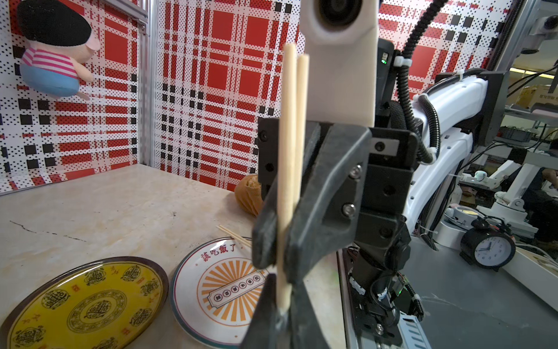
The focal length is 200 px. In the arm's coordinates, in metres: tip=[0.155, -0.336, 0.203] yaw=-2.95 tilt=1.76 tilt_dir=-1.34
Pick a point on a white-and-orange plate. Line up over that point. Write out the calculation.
White-and-orange plate: pixel (211, 287)
Going straight down, the gripper lands: below the picture
Offset right in the picture ≈ -0.074 m
Offset up in the picture ≈ 0.172 m
Picture right, in the arm's axes = (cos(yaw), sin(yaw)) = (cos(-2.95), sin(-2.95)) = (-0.982, -0.190)
Picture up, in the arm's axes = (-sin(yaw), cos(yaw)) = (0.190, -0.982)
Move = offset right * picture right + offset up * picture up = -0.074 * (-0.982, -0.190) + 0.172 * (0.190, -0.982) = (0.105, -0.155) m
New position = tip + move = (0.155, -0.336) + (0.105, -0.155) = (0.260, -0.491) m
Distance to move = sqrt(0.105^2 + (-0.155)^2) = 0.187 m
Lined up before moving (within 0.02 m)? 0.187 >= 0.02, so no
